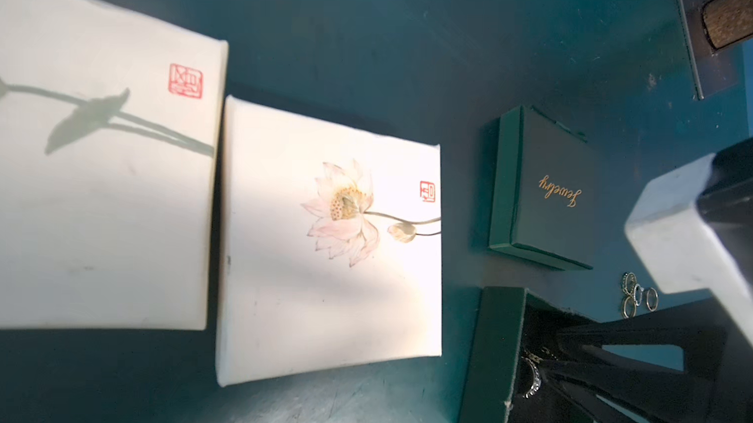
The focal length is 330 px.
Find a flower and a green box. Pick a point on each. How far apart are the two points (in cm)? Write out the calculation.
Flower: at (341, 230), depth: about 12.5 cm
Green box: at (544, 191), depth: about 20.6 cm
Difference across the image: about 11.4 cm
Depth difference = 20.6 - 12.5 = 8.1 cm
Straight-line distance = sqrt(difference across the image^2 + depth difference^2) = sqrt(11.4^2 + 8.1^2) = 14.0 cm
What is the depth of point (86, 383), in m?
0.112
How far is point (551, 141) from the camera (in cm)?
21.1
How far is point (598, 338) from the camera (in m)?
0.170
